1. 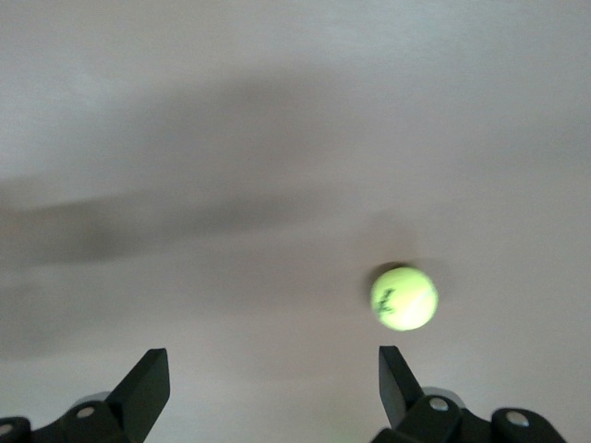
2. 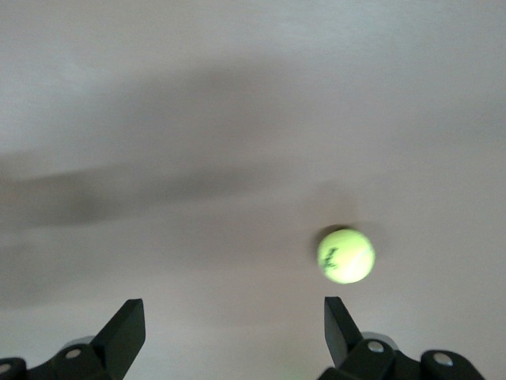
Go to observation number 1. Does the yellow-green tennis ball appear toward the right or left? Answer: right
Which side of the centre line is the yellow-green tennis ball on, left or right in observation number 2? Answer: right
